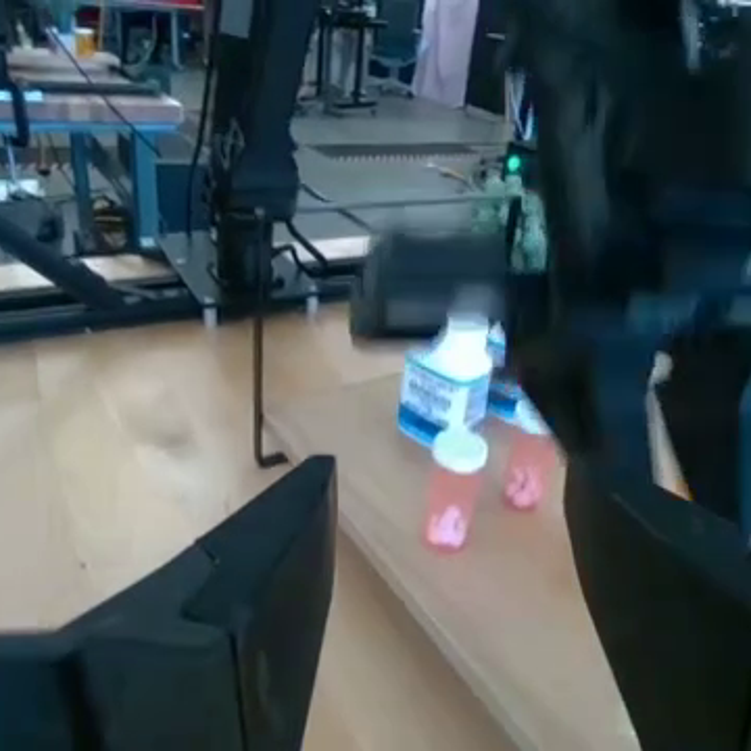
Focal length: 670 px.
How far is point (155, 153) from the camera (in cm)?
200.2
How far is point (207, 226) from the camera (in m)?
0.673
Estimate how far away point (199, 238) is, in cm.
79.5
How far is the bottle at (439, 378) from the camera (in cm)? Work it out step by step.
True span ≈ 5.3 cm
Edges: (404, 374), (489, 385)
Span in the image = √((489 − 404)² + (385 − 374)²) = 86 px
Distance from the camera = focal length × true span ÷ span in the image = 670 × 5.3 ÷ 86 = 41.3 cm
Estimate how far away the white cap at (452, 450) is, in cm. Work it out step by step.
True span ≈ 2.8 cm
Edges: (432, 450), (487, 450)
Span in the image = 487 − 432 = 55 px
Distance from the camera = focal length × true span ÷ span in the image = 670 × 2.8 ÷ 55 = 34.1 cm
